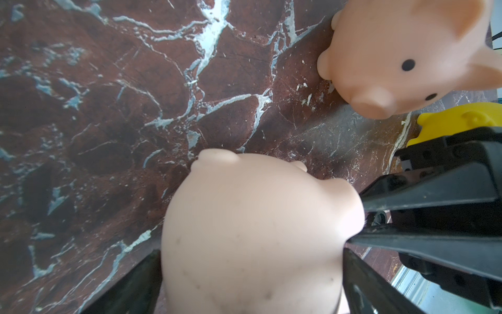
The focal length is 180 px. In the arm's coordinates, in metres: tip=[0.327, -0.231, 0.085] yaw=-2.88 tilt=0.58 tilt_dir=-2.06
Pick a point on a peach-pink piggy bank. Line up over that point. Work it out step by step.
Peach-pink piggy bank: pixel (408, 50)
Where the gripper would land: (250, 256)
Error right in the picture ~ 0.107 m
Error up in the picture ~ 0.115 m
Picture right, in the arm's axes = (cos(yaw), sin(yaw)) = (cos(-2.88), sin(-2.88)) = (-0.966, -0.259)
Picture up, in the arm's axes = (-sin(yaw), cos(yaw)) = (0.259, -0.966)
Move = error right * picture right + error up * picture up = 0.107 * (-0.966, -0.259) + 0.115 * (0.259, -0.966) = (-0.074, -0.139) m
Target = tip + move = (0.327, -0.231) + (-0.074, -0.139) = (0.253, -0.370) m
Length of the move = sqrt((-0.074)**2 + (-0.139)**2) = 0.157 m
Lined up to begin with (within 0.02 m)? 0.157 >= 0.02, so no
